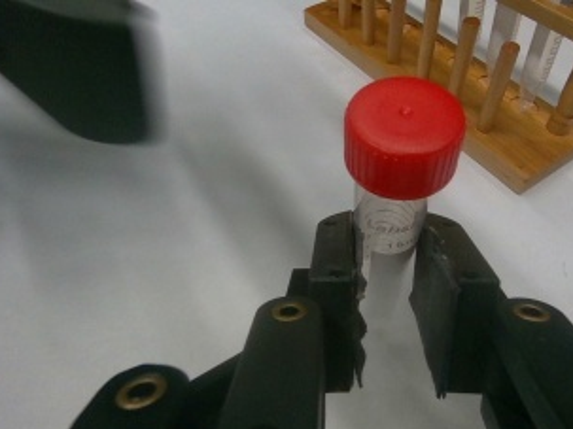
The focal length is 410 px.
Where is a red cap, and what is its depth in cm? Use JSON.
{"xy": [405, 118], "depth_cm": 5.7}
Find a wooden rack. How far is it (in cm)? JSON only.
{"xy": [522, 140], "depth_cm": 25.4}
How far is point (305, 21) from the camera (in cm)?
35.7
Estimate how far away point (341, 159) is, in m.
0.266
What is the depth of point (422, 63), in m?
0.274
